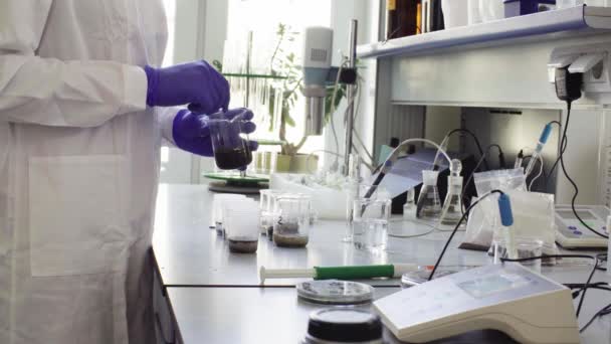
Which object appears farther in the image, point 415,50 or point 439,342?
point 415,50

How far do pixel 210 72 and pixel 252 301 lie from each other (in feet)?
2.15

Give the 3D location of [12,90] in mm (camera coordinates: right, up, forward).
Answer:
(-532, 149, 1414)

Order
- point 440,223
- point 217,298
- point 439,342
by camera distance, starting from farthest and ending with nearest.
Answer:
1. point 440,223
2. point 217,298
3. point 439,342

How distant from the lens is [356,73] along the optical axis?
7.91 feet

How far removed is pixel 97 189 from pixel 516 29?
3.08ft

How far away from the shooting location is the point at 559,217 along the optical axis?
171 cm

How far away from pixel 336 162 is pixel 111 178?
1095 millimetres

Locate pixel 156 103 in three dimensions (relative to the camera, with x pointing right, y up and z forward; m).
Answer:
(-0.31, 0.14, 1.61)

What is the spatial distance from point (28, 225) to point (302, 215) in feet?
1.74

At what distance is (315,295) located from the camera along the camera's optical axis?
1.10 metres

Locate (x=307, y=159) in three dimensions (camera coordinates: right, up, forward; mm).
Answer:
(6, 51, 3139)

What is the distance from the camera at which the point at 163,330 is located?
4.64 feet

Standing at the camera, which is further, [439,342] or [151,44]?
[151,44]

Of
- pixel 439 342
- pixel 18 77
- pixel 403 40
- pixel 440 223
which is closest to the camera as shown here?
pixel 439 342

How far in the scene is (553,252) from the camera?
1.49 m

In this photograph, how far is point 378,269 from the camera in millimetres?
1276

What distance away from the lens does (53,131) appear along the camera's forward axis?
150 cm

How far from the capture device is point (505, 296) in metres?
0.91

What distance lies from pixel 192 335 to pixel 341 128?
119 inches

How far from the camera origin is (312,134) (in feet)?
7.78

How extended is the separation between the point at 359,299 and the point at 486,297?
22cm

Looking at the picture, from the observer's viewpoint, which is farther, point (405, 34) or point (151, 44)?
point (405, 34)
